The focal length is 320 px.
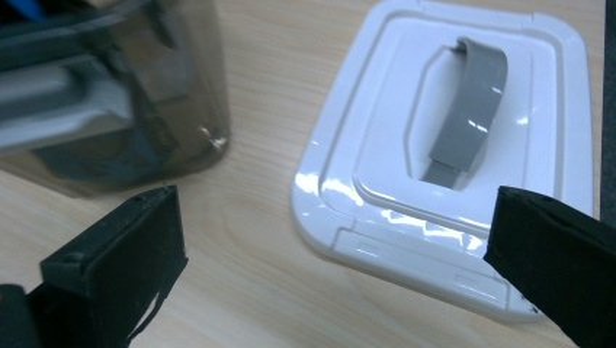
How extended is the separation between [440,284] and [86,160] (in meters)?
0.201

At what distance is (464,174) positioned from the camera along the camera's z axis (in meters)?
0.190

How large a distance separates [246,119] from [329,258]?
123 millimetres

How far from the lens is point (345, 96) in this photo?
0.241m

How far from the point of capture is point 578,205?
18.5 cm

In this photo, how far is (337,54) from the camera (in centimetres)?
26.8

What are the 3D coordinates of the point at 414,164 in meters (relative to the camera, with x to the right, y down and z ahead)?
(0.071, -0.006, 0.210)

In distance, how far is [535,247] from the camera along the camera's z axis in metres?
0.073

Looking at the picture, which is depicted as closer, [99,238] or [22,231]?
[99,238]

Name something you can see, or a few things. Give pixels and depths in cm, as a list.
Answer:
- grey handle (465, 109): 18.0 cm

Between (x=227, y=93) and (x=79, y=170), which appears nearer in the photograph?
(x=79, y=170)

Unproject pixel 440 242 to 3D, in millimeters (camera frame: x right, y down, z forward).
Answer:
(78, 41, 184)

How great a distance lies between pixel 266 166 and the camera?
0.722ft

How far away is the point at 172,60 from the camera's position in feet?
0.431

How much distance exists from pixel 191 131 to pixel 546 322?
21.6 cm

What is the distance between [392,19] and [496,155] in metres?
0.152

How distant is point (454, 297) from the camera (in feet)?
0.559

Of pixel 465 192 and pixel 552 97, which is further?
pixel 552 97
